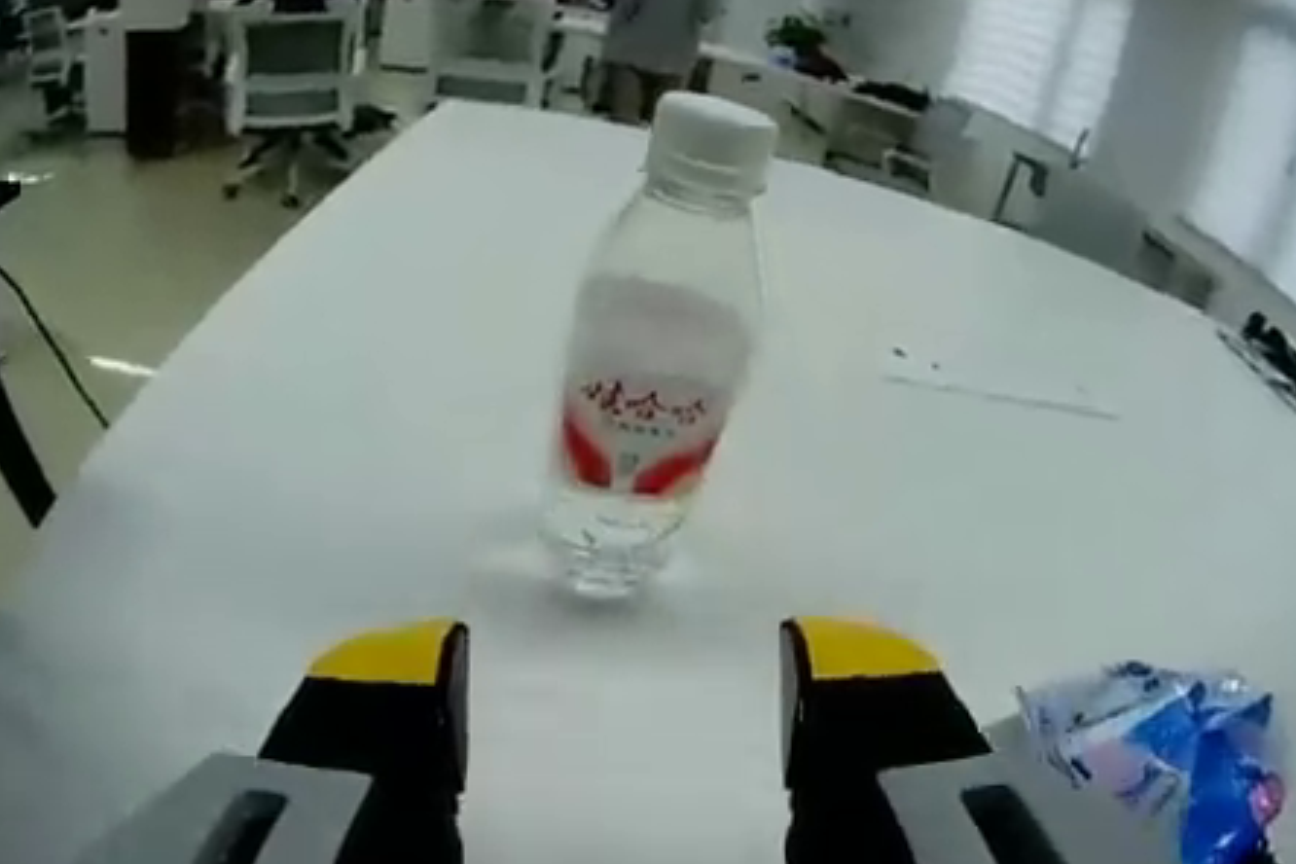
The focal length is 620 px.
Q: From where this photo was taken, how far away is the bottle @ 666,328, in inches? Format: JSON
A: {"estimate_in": 6.3}
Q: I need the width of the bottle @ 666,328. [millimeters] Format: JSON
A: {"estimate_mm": 49}
